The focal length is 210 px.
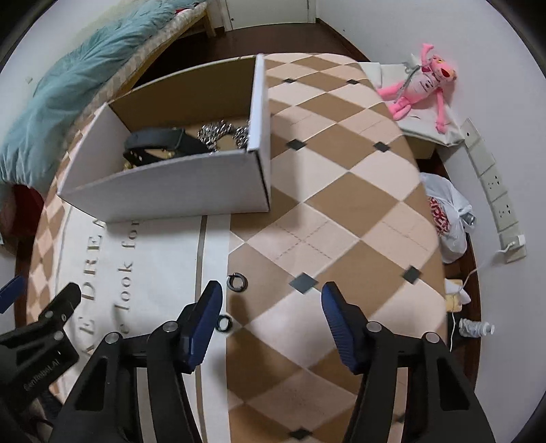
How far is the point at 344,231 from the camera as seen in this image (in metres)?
0.148

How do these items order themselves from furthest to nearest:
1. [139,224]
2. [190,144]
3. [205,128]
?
[205,128] > [139,224] > [190,144]

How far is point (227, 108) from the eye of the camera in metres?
0.187

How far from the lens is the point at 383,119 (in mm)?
183

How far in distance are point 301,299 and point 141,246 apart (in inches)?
5.60

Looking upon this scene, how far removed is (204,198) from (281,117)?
0.407 feet

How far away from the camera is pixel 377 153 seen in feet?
0.553

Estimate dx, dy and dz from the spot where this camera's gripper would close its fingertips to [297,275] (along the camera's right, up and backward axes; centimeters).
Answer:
(1.7, 0.6, -1.3)

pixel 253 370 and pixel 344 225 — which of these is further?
pixel 344 225

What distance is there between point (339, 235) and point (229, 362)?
0.122m

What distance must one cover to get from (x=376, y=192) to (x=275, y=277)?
107 millimetres

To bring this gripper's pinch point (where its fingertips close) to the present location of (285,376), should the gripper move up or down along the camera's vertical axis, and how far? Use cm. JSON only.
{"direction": "down", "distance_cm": 6.3}

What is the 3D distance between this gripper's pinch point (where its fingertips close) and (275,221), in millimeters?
52

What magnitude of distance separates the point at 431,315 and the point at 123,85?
88.7cm

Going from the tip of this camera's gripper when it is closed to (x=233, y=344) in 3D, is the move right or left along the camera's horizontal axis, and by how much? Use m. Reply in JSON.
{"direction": "left", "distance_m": 0.027}

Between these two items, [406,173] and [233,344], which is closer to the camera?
[233,344]

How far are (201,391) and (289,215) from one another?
153 millimetres

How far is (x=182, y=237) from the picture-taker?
160 millimetres

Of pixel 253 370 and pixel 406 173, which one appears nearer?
pixel 253 370

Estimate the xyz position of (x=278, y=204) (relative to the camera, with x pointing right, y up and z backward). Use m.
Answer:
(0.006, 0.021, -0.161)

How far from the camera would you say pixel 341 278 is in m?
0.138

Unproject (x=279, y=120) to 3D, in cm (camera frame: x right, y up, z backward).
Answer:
(0.9, 11.3, -19.3)

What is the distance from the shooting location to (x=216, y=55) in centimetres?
113.8

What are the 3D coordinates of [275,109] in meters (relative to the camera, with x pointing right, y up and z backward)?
(0.005, 0.132, -0.199)

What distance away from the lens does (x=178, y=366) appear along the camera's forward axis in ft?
0.197

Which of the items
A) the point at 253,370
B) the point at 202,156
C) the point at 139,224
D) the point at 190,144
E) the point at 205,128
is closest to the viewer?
the point at 202,156

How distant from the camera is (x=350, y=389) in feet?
0.359
